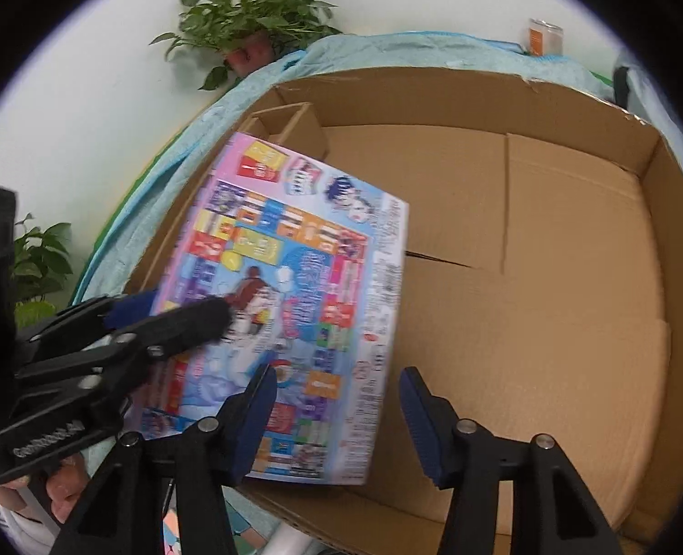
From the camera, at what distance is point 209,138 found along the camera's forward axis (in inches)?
14.91

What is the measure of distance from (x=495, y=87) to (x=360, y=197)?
0.210 m

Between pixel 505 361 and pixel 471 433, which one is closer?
pixel 471 433

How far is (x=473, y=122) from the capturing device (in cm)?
24.3

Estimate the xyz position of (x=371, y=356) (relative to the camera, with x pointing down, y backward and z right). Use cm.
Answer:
(4.1, -14.0, 1.6)

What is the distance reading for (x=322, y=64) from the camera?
494 mm

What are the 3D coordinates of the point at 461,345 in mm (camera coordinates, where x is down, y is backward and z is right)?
(40, -154, 73)

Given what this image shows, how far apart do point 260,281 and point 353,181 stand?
0.277 feet

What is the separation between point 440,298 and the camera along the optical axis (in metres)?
0.173

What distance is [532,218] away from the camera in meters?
0.179

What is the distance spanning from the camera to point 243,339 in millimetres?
117

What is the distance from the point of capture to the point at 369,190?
6.64 inches

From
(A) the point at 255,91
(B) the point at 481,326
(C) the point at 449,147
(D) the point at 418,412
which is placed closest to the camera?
(D) the point at 418,412

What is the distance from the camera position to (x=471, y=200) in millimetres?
201

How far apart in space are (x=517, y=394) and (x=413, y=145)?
237 mm

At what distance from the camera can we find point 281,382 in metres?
0.120

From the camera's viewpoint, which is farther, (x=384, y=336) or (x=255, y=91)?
(x=255, y=91)

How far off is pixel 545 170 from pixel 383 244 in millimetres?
190

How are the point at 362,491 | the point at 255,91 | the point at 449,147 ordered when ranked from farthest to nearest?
1. the point at 255,91
2. the point at 449,147
3. the point at 362,491

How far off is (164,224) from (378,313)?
0.199 m

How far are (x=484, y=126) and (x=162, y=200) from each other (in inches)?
16.74

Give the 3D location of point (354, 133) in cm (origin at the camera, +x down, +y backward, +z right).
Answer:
(-16.4, -28.6, 1.5)
